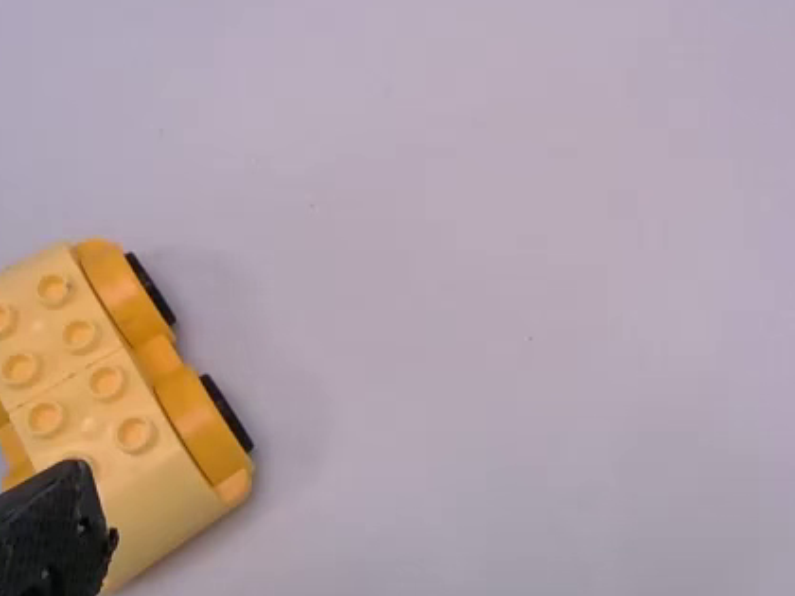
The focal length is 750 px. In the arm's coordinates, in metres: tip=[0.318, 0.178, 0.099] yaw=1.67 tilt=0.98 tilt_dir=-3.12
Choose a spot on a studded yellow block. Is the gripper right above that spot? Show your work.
Studded yellow block: pixel (59, 362)
Going straight down, the gripper lands at: (414, 583)
Gap right in the image ≈ -0.095 m
Gap up in the image ≈ 0.049 m
Image right, in the arm's axes = (cos(yaw), sin(yaw)) = (cos(1.67), sin(1.67)) = (-0.099, 0.995)
Image up, in the arm's axes = (-sin(yaw), cos(yaw)) = (-0.995, -0.099)
Move = gap right · image right + gap up · image up = -0.095 · (-0.099, 0.995) + 0.049 · (-0.995, -0.099) = (-0.039, -0.099) m
Target = tip + move = (0.318, 0.178) + (-0.039, -0.099) = (0.279, 0.079) m
Length of the move = √((-0.039)² + (-0.099)²) = 0.106 m
Lined up (within 0.02 m)? 0.106 ≥ 0.02, so no
